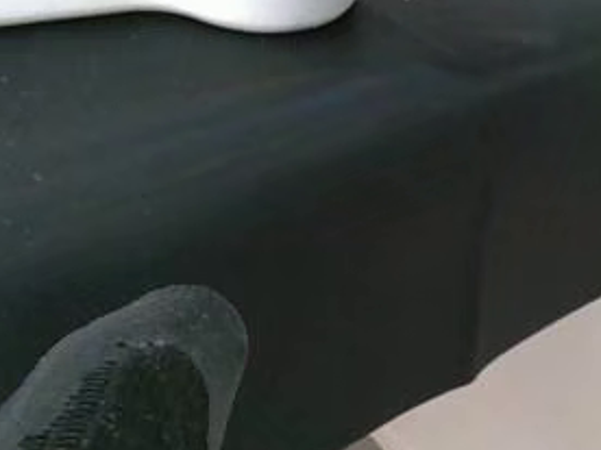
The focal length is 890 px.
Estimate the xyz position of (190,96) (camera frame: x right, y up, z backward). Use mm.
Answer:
(-27, 33, -233)

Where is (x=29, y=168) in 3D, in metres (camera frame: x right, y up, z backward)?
(-0.059, 0.013, -0.212)

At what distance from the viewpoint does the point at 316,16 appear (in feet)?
0.851

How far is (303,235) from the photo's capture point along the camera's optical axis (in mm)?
230

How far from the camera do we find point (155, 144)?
0.720 ft

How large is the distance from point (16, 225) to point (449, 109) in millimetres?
114

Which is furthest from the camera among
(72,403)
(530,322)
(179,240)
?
(530,322)

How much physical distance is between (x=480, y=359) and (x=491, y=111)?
8.6cm

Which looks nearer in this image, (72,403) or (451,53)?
(72,403)

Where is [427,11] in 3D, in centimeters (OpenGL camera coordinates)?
(4.0, 6.7, -27.7)

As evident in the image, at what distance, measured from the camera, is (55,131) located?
221 mm

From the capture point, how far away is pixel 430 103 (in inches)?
9.58

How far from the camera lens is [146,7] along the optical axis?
0.850 ft

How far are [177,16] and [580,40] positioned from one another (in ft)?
0.407

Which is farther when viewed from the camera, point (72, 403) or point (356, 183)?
point (356, 183)

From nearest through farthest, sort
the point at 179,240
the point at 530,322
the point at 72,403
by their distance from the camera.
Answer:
the point at 72,403
the point at 179,240
the point at 530,322

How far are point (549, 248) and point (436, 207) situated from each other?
0.058 metres

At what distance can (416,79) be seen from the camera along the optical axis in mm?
248

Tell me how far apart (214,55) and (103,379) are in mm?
178

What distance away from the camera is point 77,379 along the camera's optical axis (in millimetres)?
79

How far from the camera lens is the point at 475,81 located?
25.3 cm

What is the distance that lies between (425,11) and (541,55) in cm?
3.9
